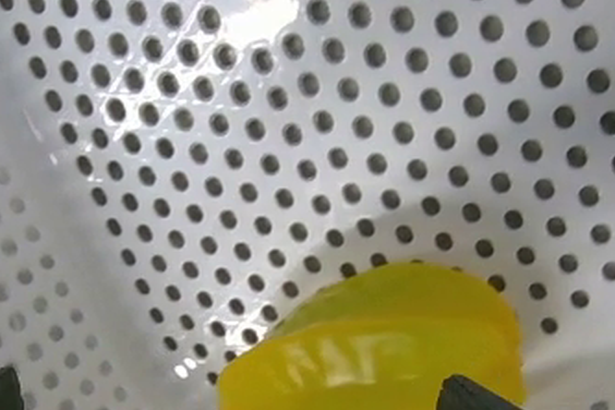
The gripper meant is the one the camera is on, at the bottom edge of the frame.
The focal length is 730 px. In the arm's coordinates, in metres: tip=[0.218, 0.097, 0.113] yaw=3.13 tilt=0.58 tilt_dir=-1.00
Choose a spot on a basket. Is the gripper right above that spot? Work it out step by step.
Basket: at (69, 120)
Going straight down, the gripper lands at: (341, 246)
Error right in the picture ≈ -0.096 m
Error up in the picture ≈ 0.037 m
Picture right, in the arm's axes = (cos(yaw), sin(yaw)) = (cos(3.13), sin(3.13)) = (-1.000, 0.012)
Picture up, in the arm's axes = (-sin(yaw), cos(yaw)) = (-0.012, -1.000)
Move = error right × picture right + error up × picture up = -0.096 × (-1.000, 0.012) + 0.037 × (-0.012, -1.000) = (0.096, -0.038) m
Goal = tip + move = (0.218, 0.097) + (0.096, -0.038) = (0.314, 0.059) m
Length of the move = √(0.096² + (-0.038)²) = 0.103 m
Lined up (within 0.02 m)? 0.103 ≥ 0.02, so no
